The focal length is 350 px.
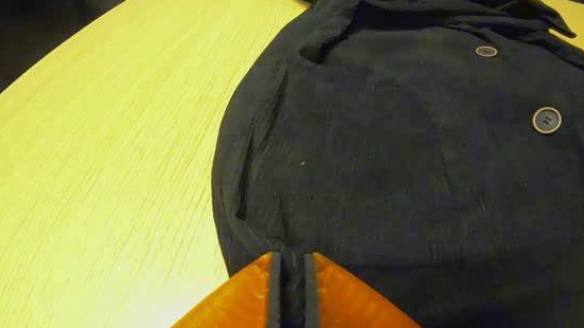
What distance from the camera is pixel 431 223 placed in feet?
0.496

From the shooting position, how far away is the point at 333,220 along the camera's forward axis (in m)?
0.159

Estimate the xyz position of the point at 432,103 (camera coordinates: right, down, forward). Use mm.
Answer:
(97, -45, 212)

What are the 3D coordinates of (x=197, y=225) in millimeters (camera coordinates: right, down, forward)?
(-47, 37, 164)

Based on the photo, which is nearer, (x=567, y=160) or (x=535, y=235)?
(x=535, y=235)

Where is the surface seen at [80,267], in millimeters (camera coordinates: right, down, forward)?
(-109, 65, 142)

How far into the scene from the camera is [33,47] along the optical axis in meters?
0.590

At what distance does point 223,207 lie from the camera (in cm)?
16.4

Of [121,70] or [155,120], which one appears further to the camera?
[121,70]

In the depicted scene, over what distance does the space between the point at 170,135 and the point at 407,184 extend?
15.0 centimetres

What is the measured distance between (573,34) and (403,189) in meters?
0.337

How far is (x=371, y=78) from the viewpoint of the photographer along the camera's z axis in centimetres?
23.4

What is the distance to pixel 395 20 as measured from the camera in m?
0.289

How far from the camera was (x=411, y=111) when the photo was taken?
20.7 cm

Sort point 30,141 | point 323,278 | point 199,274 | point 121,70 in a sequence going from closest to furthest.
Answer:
1. point 323,278
2. point 199,274
3. point 30,141
4. point 121,70

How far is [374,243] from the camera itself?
148 millimetres

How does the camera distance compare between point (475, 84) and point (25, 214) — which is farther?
point (475, 84)

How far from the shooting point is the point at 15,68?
53.9 cm

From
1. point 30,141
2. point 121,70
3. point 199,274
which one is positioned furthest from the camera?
point 121,70

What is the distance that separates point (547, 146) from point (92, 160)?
11.82 inches

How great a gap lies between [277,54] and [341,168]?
13.4 centimetres

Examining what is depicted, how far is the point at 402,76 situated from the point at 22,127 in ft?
1.051

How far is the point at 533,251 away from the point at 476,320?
0.051 meters
